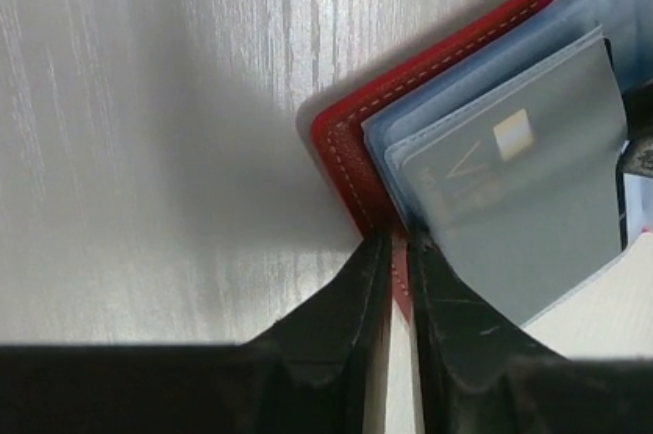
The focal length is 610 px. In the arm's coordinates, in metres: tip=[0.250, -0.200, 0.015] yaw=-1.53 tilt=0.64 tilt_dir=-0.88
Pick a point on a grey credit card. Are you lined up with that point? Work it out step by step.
Grey credit card: pixel (516, 180)
Spot straight below the gripper: (387, 232)
Error right in the picture ≈ 0.024 m
Error up in the picture ≈ 0.017 m
Picture right, in the arm's axes = (cos(yaw), sin(yaw)) = (cos(-1.53), sin(-1.53)) = (0.041, -0.999)
Picture up, in the arm's axes = (-sin(yaw), cos(yaw)) = (0.999, 0.041)
Move = error right × picture right + error up × picture up = 0.024 × (0.041, -0.999) + 0.017 × (0.999, 0.041) = (0.018, -0.023) m
New position = tip + move = (0.250, -0.200) + (0.018, -0.023) = (0.268, -0.223) m
Length of the move = √(0.018² + (-0.023)²) = 0.029 m
Lined up (within 0.02 m)? 0.029 ≥ 0.02, so no
